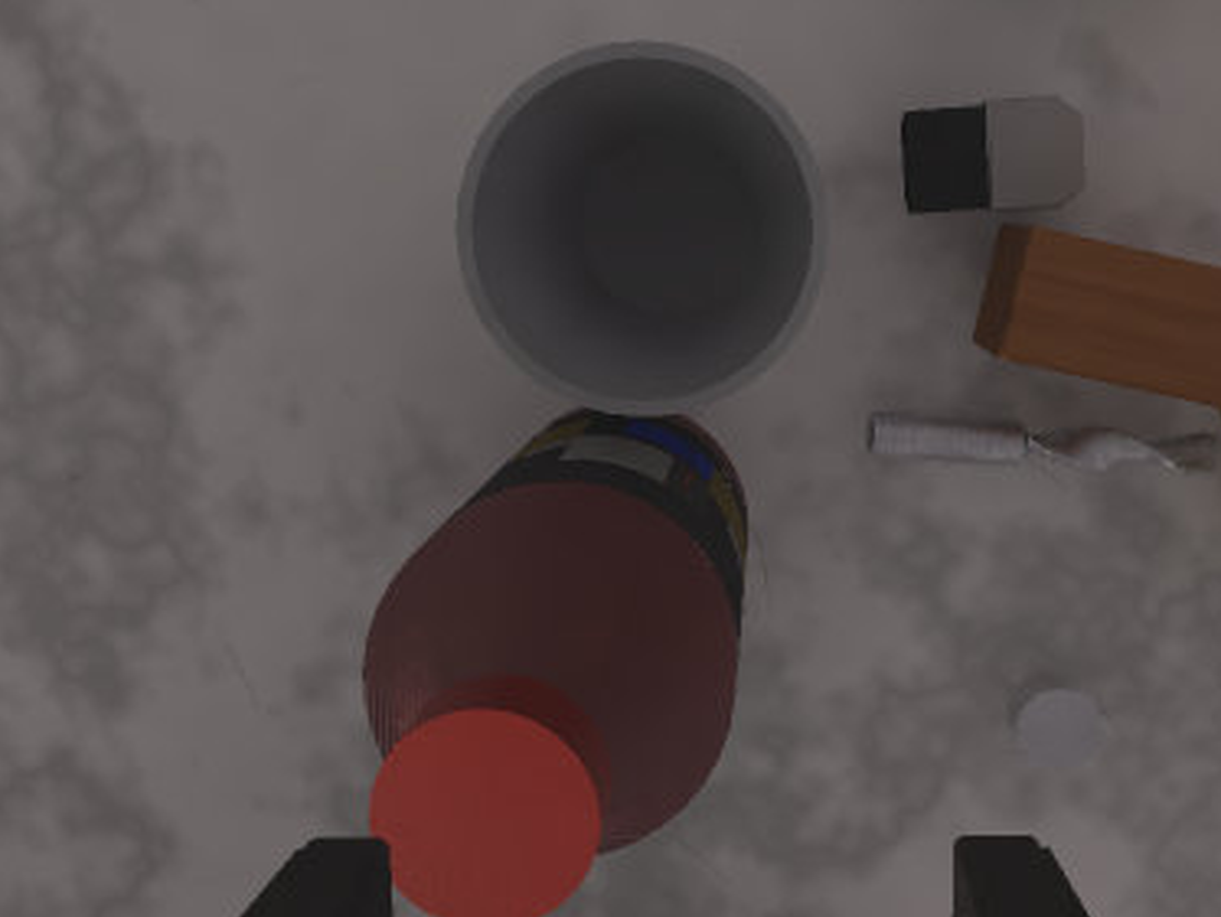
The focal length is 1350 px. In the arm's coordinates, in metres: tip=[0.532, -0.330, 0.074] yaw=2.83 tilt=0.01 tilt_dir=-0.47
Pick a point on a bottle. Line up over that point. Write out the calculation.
Bottle: at (556, 664)
Where the gripper would land: (705, 681)
Gap right in the picture ≈ -0.020 m
Gap up in the picture ≈ 0.010 m
Picture right, in the arm's axes = (cos(yaw), sin(yaw)) = (cos(2.83), sin(2.83)) = (-0.952, 0.307)
Picture up, in the arm's axes = (-sin(yaw), cos(yaw)) = (-0.307, -0.952)
Move = gap right * picture right + gap up * picture up = -0.020 * (-0.952, 0.307) + 0.010 * (-0.307, -0.952) = (0.016, -0.016) m
New position = tip + move = (0.532, -0.330) + (0.016, -0.016) = (0.548, -0.346) m
Length of the move = sqrt(0.016^2 + (-0.016)^2) = 0.023 m
Lined up before the move (within 0.02 m)? 0.023 >= 0.02, so no
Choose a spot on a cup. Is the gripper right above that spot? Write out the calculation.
Cup: at (641, 230)
Where the gripper would land: (705, 681)
Gap right in the picture ≈ -0.020 m
Gap up in the picture ≈ 0.070 m
Picture right, in the arm's axes = (cos(yaw), sin(yaw)) = (cos(2.83), sin(2.83)) = (-0.952, 0.307)
Picture up, in the arm's axes = (-sin(yaw), cos(yaw)) = (-0.307, -0.952)
Move = gap right * picture right + gap up * picture up = -0.020 * (-0.952, 0.307) + 0.070 * (-0.307, -0.952) = (-0.002, -0.073) m
New position = tip + move = (0.532, -0.330) + (-0.002, -0.073) = (0.530, -0.403) m
Length of the move = sqrt((-0.002)^2 + (-0.073)^2) = 0.073 m
Lined up (within 0.02 m)? 0.073 >= 0.02, so no
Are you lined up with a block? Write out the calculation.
Block: at (1131, 318)
Where the gripper would land: (705, 681)
Gap right in the picture ≈ 0.088 m
Gap up in the picture ≈ 0.050 m
Picture right, in the arm's axes = (cos(yaw), sin(yaw)) = (cos(2.83), sin(2.83)) = (-0.952, 0.307)
Picture up, in the arm's axes = (-sin(yaw), cos(yaw)) = (-0.307, -0.952)
Move = gap right * picture right + gap up * picture up = 0.088 * (-0.952, 0.307) + 0.050 * (-0.307, -0.952) = (-0.099, -0.021) m
New position = tip + move = (0.532, -0.330) + (-0.099, -0.021) = (0.433, -0.351) m
Length of the move = sqrt((-0.099)^2 + (-0.021)^2) = 0.101 m
Lined up (within 0.02 m)? 0.101 >= 0.02, so no
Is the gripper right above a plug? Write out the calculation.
Plug: at (994, 155)
Where the gripper would land: (705, 681)
Gap right in the picture ≈ 0.062 m
Gap up in the picture ≈ 0.086 m
Picture right, in the arm's axes = (cos(yaw), sin(yaw)) = (cos(2.83), sin(2.83)) = (-0.952, 0.307)
Picture up, in the arm's axes = (-sin(yaw), cos(yaw)) = (-0.307, -0.952)
Move = gap right * picture right + gap up * picture up = 0.062 * (-0.952, 0.307) + 0.086 * (-0.307, -0.952) = (-0.085, -0.063) m
New position = tip + move = (0.532, -0.330) + (-0.085, -0.063) = (0.447, -0.393) m
Length of the move = sqrt((-0.085)^2 + (-0.063)^2) = 0.106 m
Lined up (within 0.02 m)? 0.106 >= 0.02, so no
